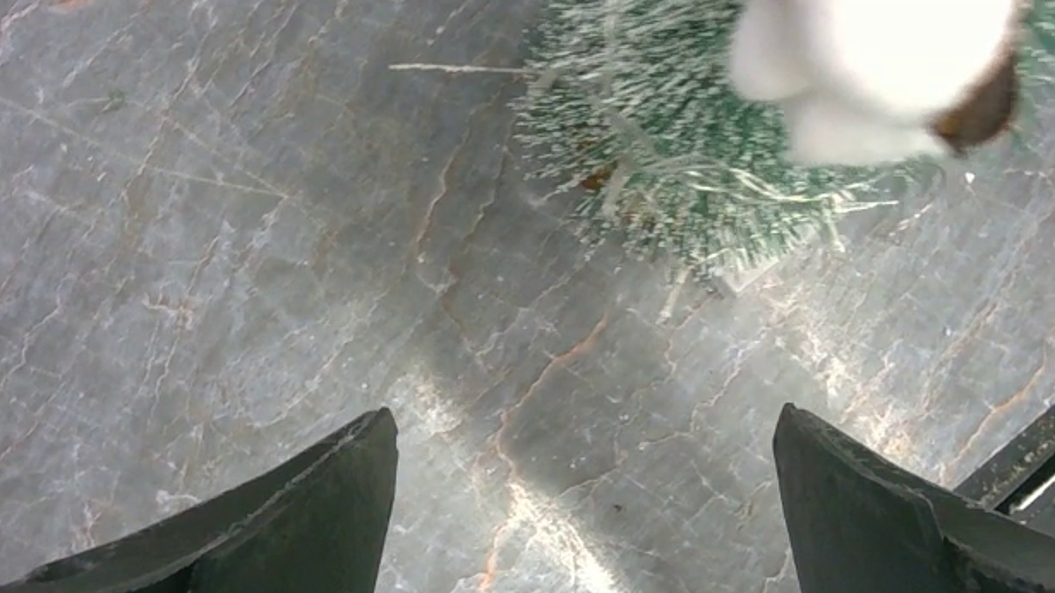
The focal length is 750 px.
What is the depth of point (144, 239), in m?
0.324
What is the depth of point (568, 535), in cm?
35.7
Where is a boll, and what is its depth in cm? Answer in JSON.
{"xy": [887, 23], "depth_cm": 8.7}
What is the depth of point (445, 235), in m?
0.341
